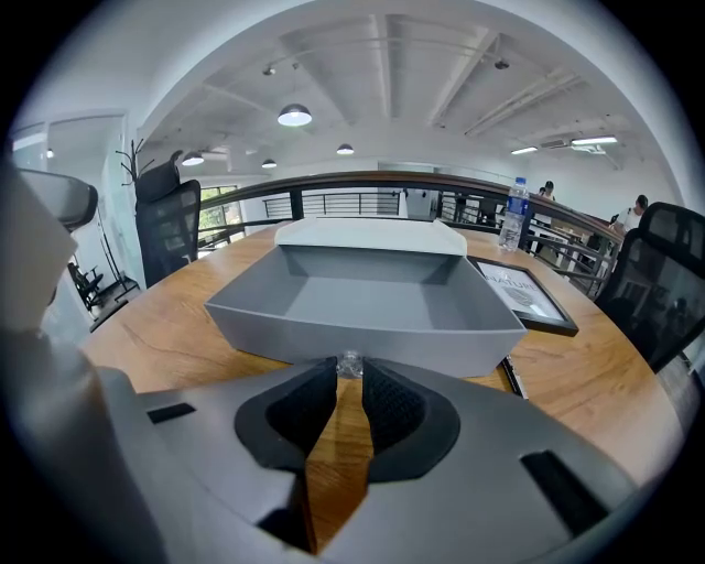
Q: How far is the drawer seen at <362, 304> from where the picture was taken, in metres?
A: 0.193 metres
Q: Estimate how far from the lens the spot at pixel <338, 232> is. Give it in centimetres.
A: 23.6 centimetres
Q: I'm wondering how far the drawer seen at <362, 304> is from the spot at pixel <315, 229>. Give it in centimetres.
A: 14.6 centimetres
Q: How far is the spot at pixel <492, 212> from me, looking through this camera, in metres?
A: 2.798 metres
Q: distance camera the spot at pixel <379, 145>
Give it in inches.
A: 183.3 inches
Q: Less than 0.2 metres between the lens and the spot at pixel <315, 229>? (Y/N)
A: N
